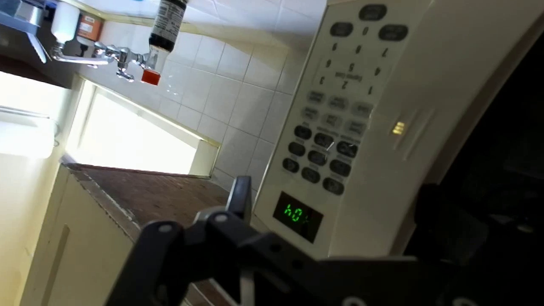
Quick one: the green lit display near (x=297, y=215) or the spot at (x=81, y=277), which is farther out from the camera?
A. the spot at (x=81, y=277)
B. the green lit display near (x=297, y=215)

A

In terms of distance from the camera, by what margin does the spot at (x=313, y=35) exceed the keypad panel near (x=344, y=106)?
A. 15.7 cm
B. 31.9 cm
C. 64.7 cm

B

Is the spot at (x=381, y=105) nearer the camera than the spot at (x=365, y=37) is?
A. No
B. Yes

B

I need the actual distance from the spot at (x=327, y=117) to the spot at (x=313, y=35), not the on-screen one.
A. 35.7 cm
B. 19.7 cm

A

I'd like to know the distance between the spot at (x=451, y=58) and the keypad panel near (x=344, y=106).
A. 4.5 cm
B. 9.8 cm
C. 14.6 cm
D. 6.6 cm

D

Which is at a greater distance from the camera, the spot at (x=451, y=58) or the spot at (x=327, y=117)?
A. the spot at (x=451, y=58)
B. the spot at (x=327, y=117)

B

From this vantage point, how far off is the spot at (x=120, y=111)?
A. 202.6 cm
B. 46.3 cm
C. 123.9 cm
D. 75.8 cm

C

